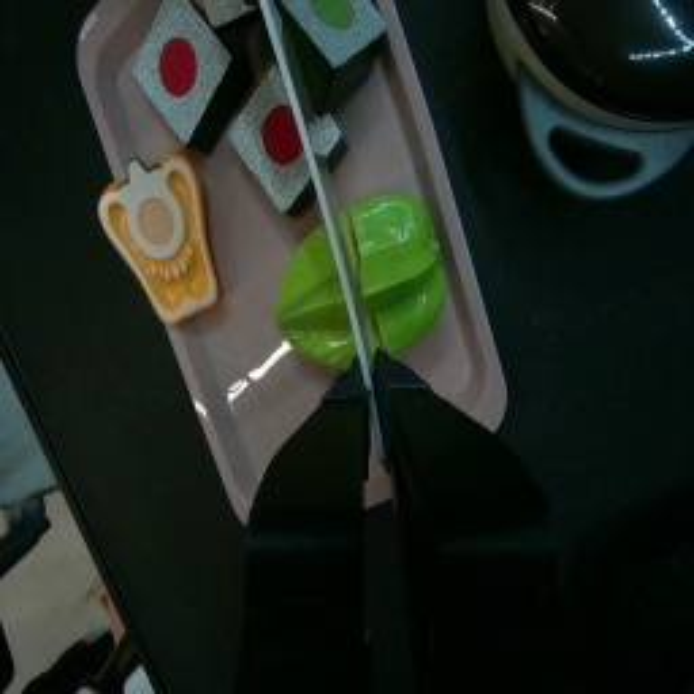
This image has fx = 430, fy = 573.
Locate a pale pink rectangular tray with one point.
(x=250, y=380)
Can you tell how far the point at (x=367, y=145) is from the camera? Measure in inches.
9
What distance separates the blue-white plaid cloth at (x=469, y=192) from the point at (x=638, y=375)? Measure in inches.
not in frame
